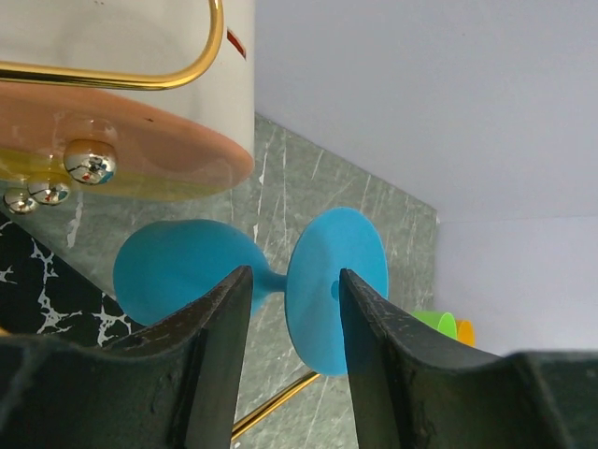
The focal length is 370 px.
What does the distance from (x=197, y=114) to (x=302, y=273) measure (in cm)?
8.5

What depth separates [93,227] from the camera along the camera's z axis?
0.36 meters

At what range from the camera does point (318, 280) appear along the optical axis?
0.15 meters

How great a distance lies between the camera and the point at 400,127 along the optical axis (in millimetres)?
527

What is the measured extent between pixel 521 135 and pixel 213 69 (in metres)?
0.47

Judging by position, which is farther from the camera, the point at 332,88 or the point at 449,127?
the point at 449,127

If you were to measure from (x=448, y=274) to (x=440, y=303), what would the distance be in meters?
0.08

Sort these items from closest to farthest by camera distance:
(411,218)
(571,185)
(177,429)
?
1. (177,429)
2. (571,185)
3. (411,218)

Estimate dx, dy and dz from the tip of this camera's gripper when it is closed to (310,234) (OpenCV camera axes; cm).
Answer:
(0.4, -1.6, 0.2)

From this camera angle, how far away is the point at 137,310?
0.23 meters

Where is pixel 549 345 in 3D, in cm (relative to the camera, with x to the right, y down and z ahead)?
(54.1, 25.5, 77.7)

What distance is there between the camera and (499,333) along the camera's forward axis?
84.7 centimetres

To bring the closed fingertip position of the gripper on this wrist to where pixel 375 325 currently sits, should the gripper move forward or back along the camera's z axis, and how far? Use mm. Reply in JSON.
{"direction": "back", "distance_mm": 62}

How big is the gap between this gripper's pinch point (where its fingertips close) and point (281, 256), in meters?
0.40

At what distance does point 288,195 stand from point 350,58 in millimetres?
231

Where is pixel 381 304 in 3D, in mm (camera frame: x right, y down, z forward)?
(23, 21, 101)

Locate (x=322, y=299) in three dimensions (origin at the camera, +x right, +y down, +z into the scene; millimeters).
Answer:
(11, 31, 156)

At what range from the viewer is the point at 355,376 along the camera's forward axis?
0.10 meters

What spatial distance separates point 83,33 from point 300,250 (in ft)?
0.37

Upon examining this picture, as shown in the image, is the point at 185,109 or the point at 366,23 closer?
the point at 185,109

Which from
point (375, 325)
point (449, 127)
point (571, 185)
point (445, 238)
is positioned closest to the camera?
point (375, 325)

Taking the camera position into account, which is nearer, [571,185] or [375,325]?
[375,325]

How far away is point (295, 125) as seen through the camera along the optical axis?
0.56m

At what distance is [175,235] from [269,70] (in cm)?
27.4

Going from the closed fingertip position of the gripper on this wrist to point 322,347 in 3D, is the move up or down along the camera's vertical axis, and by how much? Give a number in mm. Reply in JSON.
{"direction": "down", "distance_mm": 32}

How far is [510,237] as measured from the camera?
87.6 centimetres

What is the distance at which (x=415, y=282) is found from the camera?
0.86 metres
